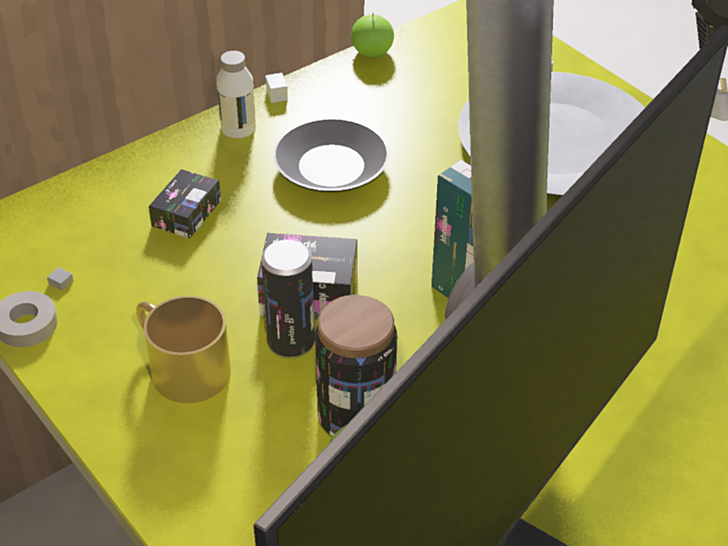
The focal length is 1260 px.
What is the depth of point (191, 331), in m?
1.387
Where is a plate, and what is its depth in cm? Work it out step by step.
Pixel: (331, 154)
Opposite edges: (273, 153), (389, 153)
Size in pixels = 389 - 273 = 116 px
Actual size ≈ 14.7 cm
Depth = focal length * actual size / size in pixels = 1260 * 14.7 / 116 = 159.7 cm
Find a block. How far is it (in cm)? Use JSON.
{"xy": [60, 278], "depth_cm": 146.3}
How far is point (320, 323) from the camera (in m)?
1.230
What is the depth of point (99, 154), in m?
2.053
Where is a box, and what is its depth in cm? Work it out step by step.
Pixel: (185, 203)
Opposite edges: (163, 229), (206, 177)
Size in pixels = sqrt((206 - 163)^2 + (229 - 177)^2) = 67 px
Actual size ≈ 8.6 cm
Depth = focal length * actual size / size in pixels = 1260 * 8.6 / 67 = 161.7 cm
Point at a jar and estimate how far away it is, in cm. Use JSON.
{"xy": [352, 357], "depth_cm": 121.4}
